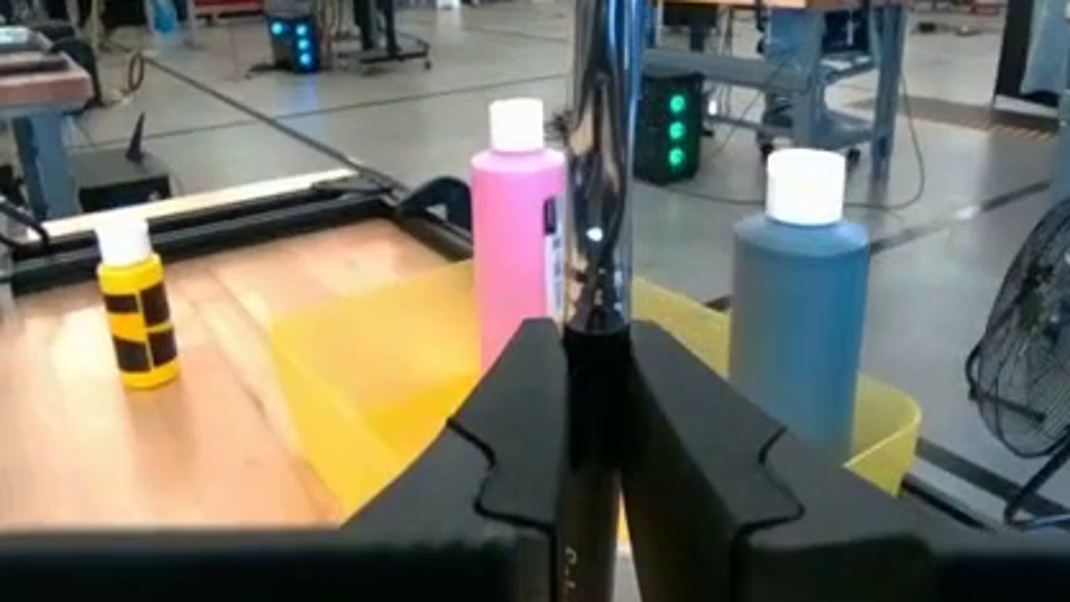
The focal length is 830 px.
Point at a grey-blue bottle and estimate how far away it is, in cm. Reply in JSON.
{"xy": [802, 298], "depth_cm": 25.3}
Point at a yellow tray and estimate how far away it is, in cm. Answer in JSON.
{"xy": [375, 377], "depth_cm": 45.6}
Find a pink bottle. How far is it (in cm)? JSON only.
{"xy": [515, 236], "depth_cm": 40.1}
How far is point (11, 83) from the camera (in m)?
1.680
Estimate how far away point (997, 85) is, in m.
5.000
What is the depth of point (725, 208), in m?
3.357
